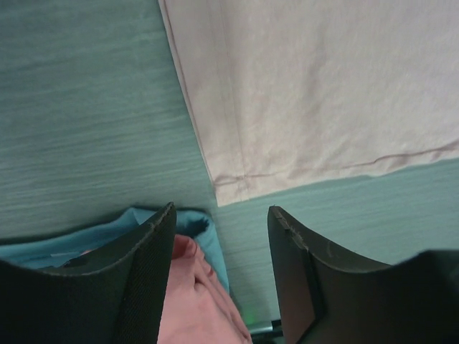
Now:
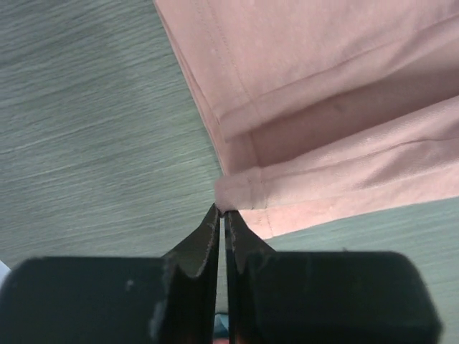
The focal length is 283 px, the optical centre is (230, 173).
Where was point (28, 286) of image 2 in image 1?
on the gripper
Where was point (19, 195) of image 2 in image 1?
out of view
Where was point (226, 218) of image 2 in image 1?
on the gripper
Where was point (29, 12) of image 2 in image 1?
out of view
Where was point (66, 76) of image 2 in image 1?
out of view
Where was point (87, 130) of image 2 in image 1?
out of view
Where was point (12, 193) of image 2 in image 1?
out of view
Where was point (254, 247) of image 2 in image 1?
on the gripper
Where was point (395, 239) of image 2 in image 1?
[393, 80]
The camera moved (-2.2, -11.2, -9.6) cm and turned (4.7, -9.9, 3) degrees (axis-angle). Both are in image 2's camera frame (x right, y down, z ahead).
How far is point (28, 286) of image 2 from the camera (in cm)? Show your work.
In image 1: it moves with the camera, so can't triangulate
Depth ≈ 3.1 cm
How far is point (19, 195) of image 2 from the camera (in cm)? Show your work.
In image 1: out of view, so can't triangulate
Depth ≈ 22.8 cm
